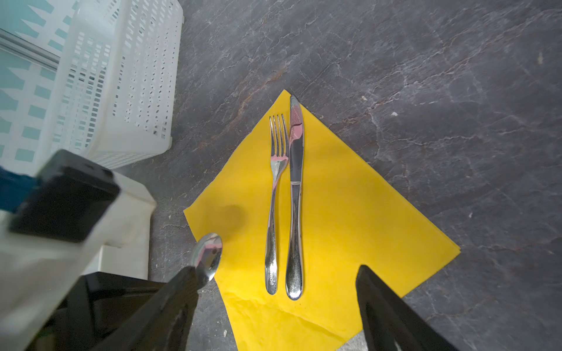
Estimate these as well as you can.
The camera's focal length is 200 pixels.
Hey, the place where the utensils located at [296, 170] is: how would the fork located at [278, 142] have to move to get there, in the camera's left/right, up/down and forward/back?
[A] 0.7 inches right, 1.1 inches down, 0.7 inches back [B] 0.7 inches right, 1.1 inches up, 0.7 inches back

[A] 0.7 inches right, 1.1 inches down, 0.7 inches back

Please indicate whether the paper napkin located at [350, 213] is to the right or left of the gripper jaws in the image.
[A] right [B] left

[A] right

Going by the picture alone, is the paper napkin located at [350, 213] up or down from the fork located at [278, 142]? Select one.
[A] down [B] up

[A] down

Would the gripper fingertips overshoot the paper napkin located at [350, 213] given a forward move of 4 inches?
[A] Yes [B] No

[A] Yes

